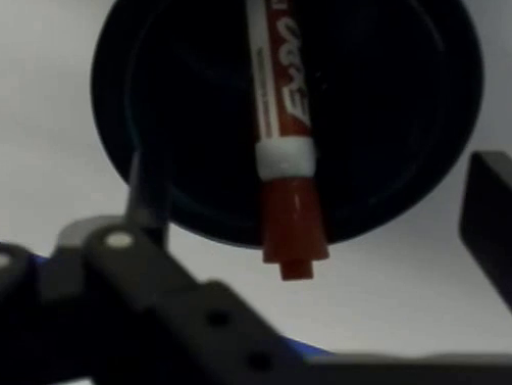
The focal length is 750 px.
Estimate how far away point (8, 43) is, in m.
0.294
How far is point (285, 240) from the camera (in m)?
0.206
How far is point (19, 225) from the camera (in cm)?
34.1
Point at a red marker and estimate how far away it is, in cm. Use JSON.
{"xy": [283, 122], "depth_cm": 21.4}
